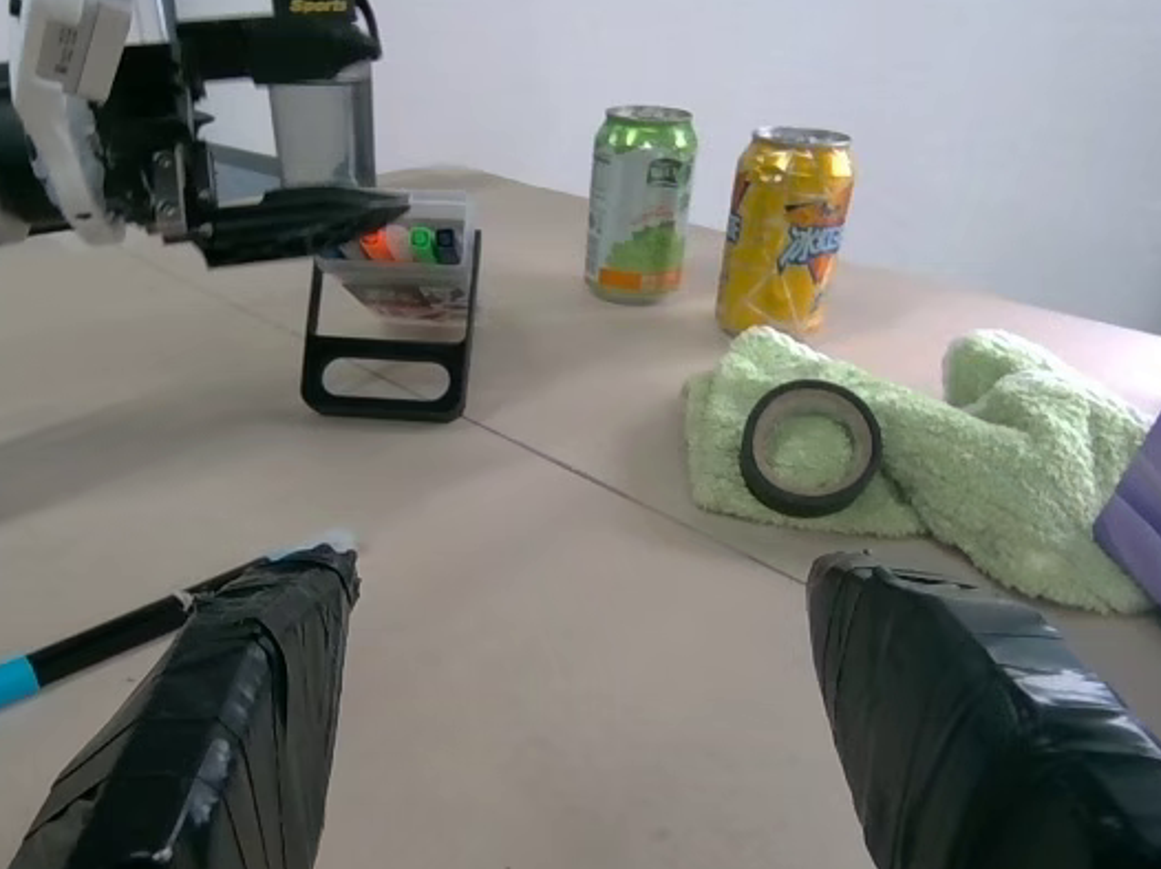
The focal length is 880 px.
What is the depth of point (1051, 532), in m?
0.295
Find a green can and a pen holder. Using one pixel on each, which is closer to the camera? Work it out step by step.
Green can: at (645, 146), depth: about 49.2 cm
Pen holder: at (424, 301), depth: about 41.2 cm
Depths: 41.2 < 49.2
Answer: pen holder
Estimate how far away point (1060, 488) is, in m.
0.296
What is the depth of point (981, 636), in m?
0.070
